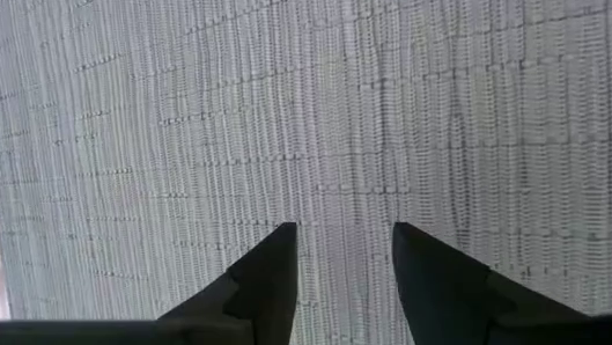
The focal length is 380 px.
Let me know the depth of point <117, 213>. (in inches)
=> 7.6in
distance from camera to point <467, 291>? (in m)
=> 0.065m
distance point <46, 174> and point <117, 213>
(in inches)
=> 2.7in
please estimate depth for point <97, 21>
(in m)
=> 0.183m
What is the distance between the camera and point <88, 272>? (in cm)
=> 21.3cm
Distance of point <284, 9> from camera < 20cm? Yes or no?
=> Yes
